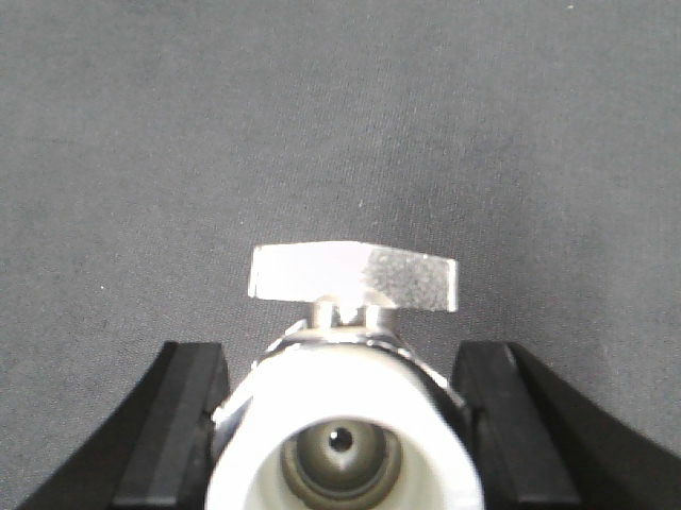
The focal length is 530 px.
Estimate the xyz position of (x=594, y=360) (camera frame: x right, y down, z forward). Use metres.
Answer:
(0.148, 0.072, 0.309)

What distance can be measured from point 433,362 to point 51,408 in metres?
0.23

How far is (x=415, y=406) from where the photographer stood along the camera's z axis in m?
0.09

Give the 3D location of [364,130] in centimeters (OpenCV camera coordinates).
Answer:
(1.7, -7.6, 37.1)

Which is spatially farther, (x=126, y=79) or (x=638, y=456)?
(x=126, y=79)

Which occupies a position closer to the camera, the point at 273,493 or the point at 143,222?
the point at 273,493

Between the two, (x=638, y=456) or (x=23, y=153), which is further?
(x=23, y=153)

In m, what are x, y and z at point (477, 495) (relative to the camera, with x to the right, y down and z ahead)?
(0.022, 0.042, 0.086)

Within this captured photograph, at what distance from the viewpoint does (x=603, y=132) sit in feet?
1.17

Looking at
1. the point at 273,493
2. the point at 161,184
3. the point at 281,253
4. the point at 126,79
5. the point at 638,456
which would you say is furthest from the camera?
the point at 126,79

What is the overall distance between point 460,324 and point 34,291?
10.90 inches

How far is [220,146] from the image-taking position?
376 mm

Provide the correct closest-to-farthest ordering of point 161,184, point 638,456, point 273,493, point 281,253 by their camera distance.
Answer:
point 638,456 < point 273,493 < point 281,253 < point 161,184

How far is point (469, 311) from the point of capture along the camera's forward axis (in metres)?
0.32

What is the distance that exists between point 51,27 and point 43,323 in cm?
24.2

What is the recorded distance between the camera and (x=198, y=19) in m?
0.41

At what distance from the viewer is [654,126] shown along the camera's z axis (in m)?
0.35

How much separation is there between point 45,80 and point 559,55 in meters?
0.38

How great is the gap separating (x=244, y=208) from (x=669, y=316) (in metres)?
0.27

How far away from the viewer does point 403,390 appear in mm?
91

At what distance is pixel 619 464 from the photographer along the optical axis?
72 millimetres

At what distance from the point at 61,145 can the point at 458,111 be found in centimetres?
28.7

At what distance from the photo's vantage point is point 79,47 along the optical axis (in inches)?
16.35
